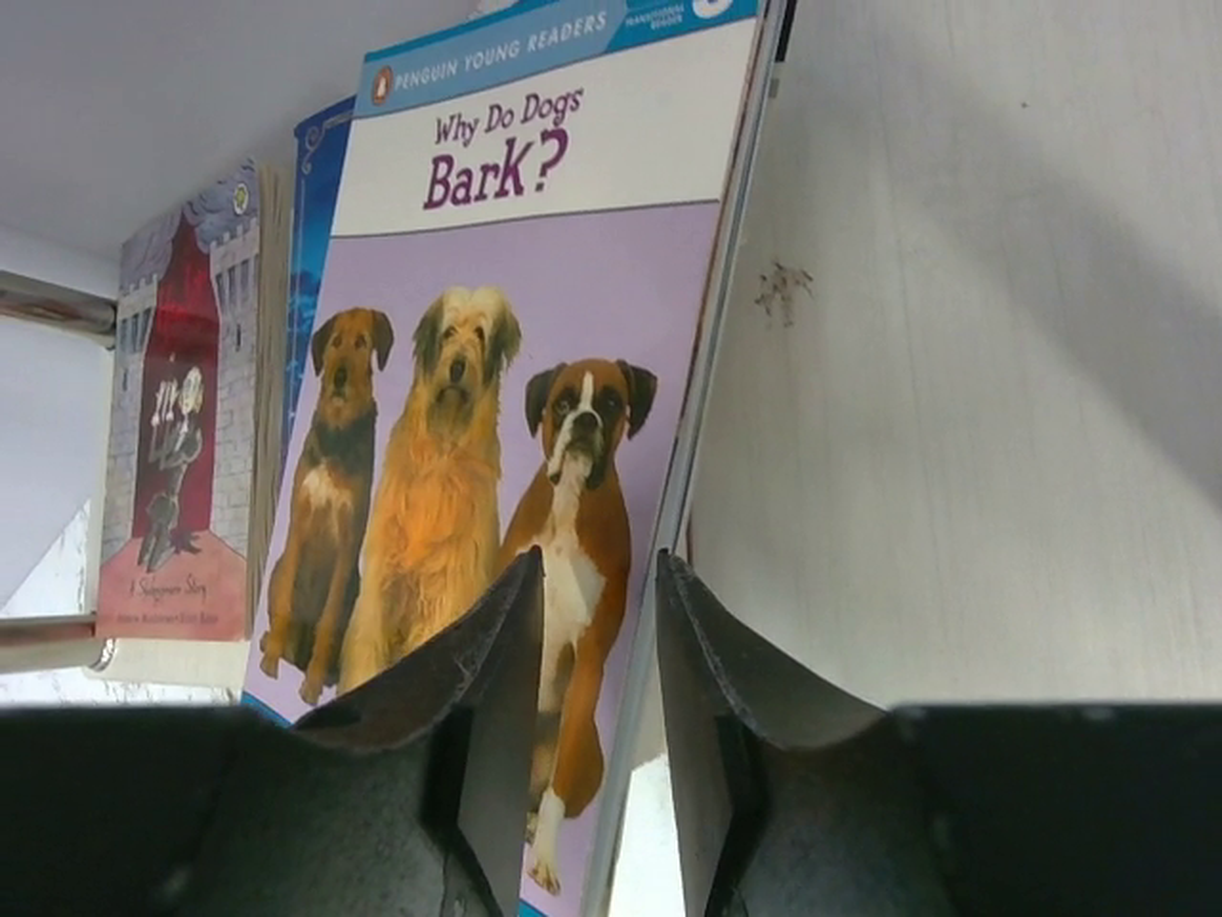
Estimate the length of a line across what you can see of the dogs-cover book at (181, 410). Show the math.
Physical size: about 19.4 cm
Edges: (171, 636), (192, 199)
Size in pixels = sqrt((192 - 171)^2 + (636 - 199)^2) = 438 px
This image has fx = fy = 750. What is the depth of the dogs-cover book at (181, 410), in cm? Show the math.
Distance = focal length * physical size / size in pixels = 750 * 19.4 / 438 = 33.2 cm
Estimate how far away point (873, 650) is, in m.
0.172
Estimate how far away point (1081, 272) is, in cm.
15.9
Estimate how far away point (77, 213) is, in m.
0.351
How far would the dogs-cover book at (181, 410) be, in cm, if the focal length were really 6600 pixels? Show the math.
Distance = focal length * physical size / size in pixels = 6600 * 19.4 / 438 = 292.3 cm
